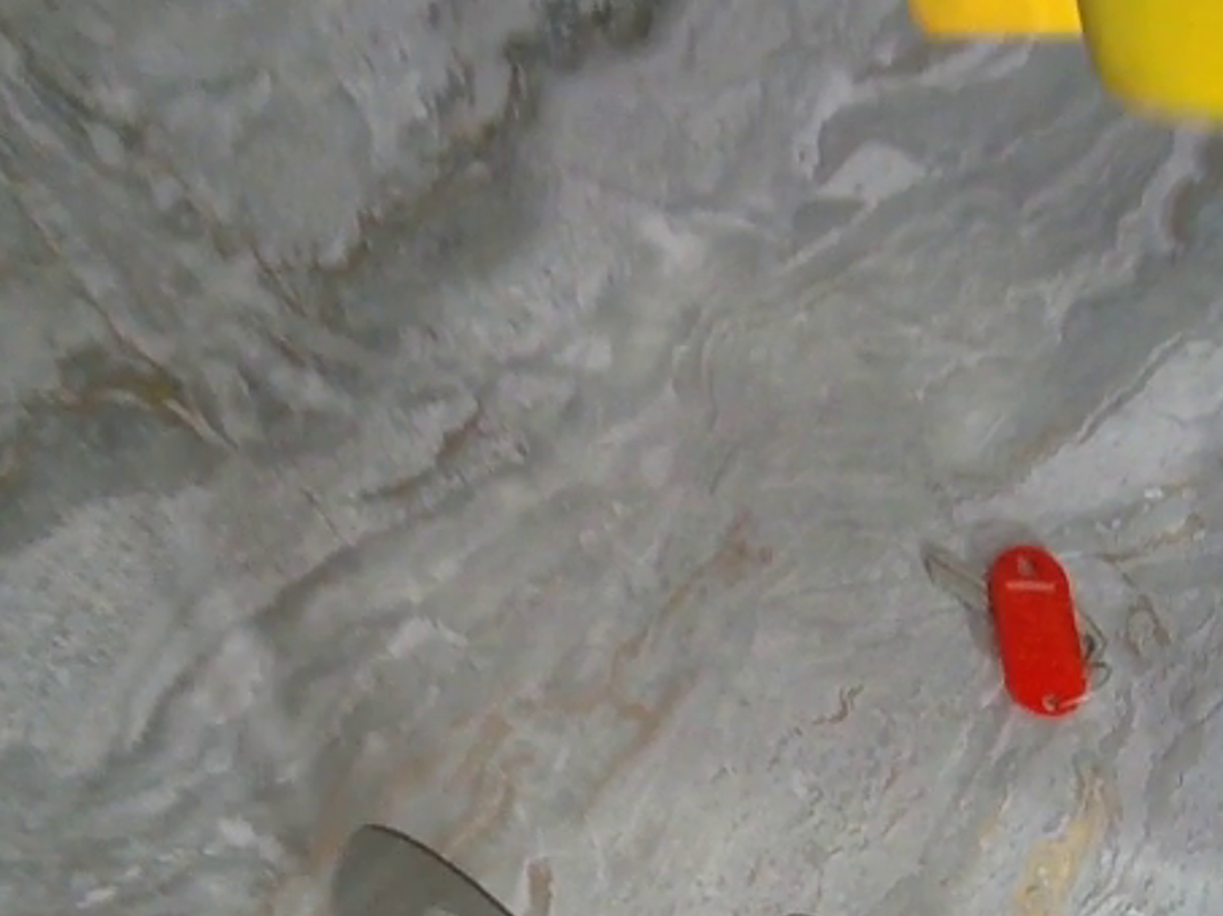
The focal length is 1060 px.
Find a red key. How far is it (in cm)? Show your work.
Pixel: (1032, 609)
Edges: (1021, 546), (1052, 714)
Span in pixels = √((1052 − 1021)² + (714 − 546)²) = 171 px
Actual span ≈ 4.7 cm
Distance from the camera = focal length × actual span ÷ span in pixels = 1060 × 4.7 ÷ 171 = 29.1 cm
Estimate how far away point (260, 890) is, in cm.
24.0
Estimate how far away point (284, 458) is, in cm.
27.3
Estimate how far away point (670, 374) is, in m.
0.295
